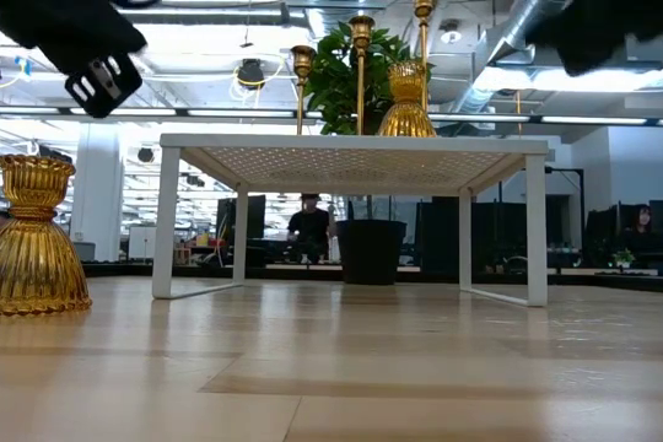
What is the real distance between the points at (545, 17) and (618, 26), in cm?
4.5
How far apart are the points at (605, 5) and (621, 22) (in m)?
0.017
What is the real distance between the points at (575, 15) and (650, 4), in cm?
4.2
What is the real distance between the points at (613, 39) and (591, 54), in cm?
7.7
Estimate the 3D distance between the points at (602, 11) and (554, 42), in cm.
3.2
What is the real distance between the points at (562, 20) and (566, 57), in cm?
11.2
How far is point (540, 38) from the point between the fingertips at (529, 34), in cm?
0.9
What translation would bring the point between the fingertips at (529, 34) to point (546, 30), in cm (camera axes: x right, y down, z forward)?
0.9, 0.0, -0.6
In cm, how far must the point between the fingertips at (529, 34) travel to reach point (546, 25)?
1.2
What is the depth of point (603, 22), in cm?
26.7
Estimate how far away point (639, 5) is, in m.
0.261
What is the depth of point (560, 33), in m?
0.275
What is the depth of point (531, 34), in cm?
28.0
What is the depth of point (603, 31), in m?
0.270
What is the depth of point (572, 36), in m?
0.276
